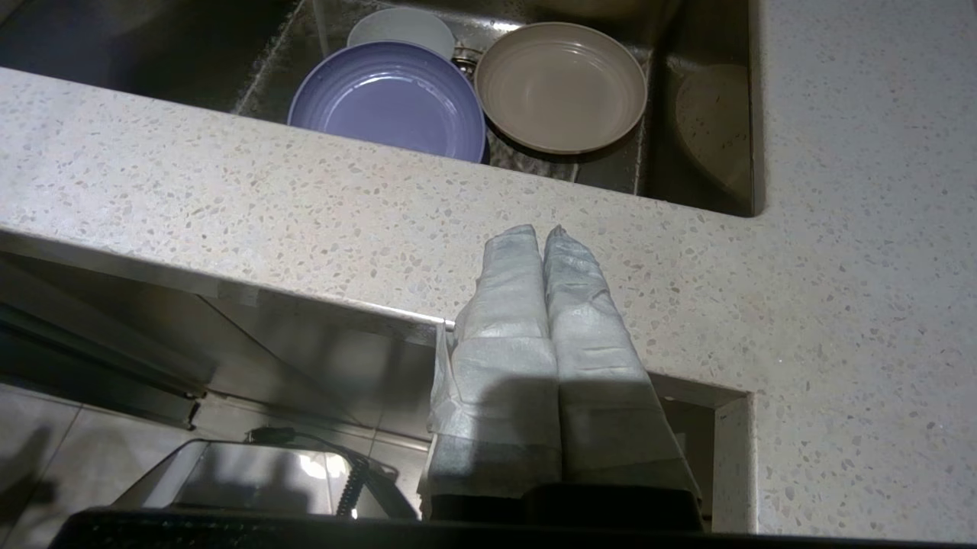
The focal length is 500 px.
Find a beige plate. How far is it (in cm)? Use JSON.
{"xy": [561, 88], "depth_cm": 58.5}
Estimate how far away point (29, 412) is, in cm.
102.1
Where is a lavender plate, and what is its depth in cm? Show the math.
Position in the image: (388, 96)
Edges: (307, 76), (481, 110)
Size in pixels = sqrt((481 - 307)**2 + (110 - 76)**2) = 177 px
Physical size ~ 17.6 cm
Depth = focal length * physical size / size in pixels = 500 * 17.6 / 177 = 49.7 cm
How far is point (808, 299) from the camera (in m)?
0.253
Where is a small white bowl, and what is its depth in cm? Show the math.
Position in the image: (382, 21)
Edges: (356, 24), (454, 36)
Size in pixels = sqrt((454 - 356)**2 + (36 - 24)**2) = 99 px
Physical size ~ 12.0 cm
Depth = focal length * physical size / size in pixels = 500 * 12.0 / 99 = 60.6 cm
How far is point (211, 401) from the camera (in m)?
1.000
